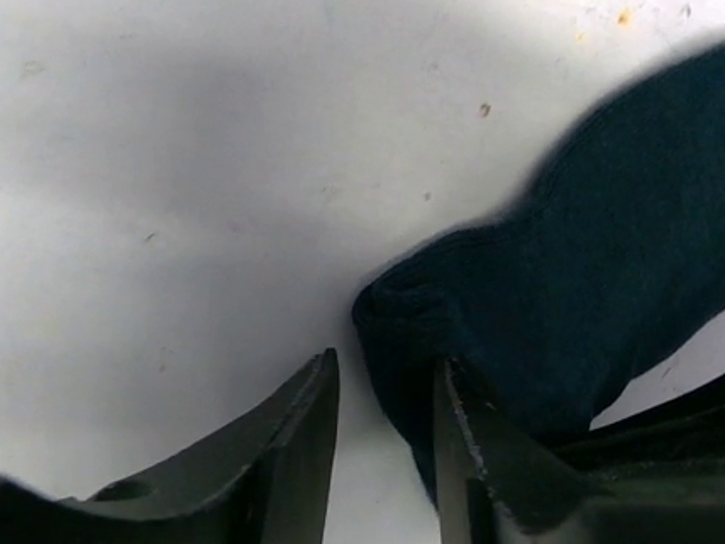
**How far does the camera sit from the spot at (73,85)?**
11.1 cm

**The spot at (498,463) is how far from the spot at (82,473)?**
9.2 cm

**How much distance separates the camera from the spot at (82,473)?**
13.6 cm

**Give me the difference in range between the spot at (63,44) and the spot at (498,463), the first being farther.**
2.5 cm

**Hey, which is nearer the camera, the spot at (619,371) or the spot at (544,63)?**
The spot at (544,63)

